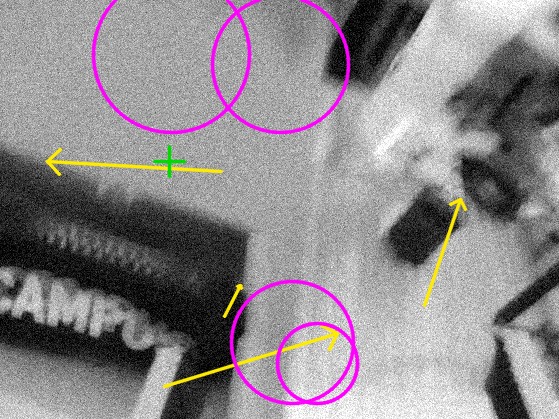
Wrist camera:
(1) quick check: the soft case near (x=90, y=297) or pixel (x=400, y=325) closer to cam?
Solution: The soft case near (x=90, y=297) is in front.
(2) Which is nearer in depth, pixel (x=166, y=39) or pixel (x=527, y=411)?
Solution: Pixel (x=527, y=411) is nearer.
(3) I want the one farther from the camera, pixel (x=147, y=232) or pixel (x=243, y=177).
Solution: Pixel (x=243, y=177).
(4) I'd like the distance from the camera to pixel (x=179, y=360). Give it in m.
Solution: Somewhere near 0.130 meters.
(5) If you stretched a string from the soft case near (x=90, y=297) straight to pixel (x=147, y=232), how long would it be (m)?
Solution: Best guess: 0.094 meters.
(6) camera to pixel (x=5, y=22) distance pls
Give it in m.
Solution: The depth is 0.574 meters.
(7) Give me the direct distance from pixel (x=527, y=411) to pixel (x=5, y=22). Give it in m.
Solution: Best guess: 0.682 meters.
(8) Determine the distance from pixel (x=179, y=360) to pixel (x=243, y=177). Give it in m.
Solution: Close to 0.448 meters.
